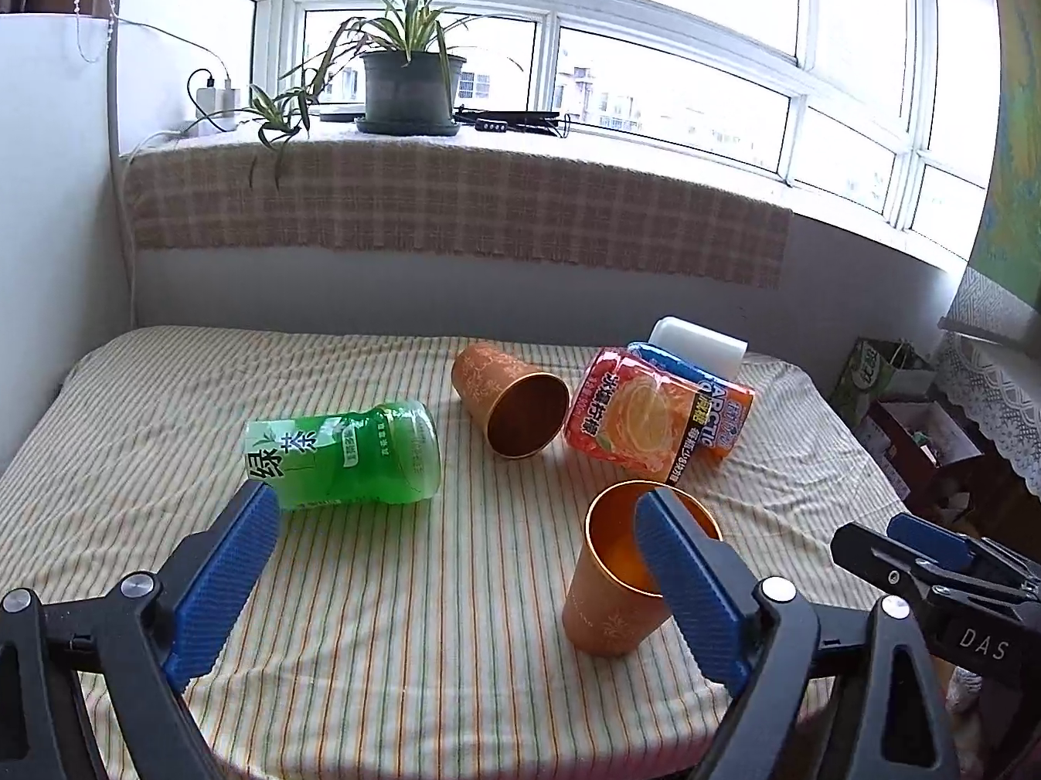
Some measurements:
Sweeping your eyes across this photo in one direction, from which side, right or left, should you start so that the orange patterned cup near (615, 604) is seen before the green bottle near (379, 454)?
right
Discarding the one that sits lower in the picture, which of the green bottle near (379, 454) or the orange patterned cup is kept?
the green bottle
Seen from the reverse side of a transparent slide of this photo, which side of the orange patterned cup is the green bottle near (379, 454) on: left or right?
right
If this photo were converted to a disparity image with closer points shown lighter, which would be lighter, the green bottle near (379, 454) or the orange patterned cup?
the orange patterned cup
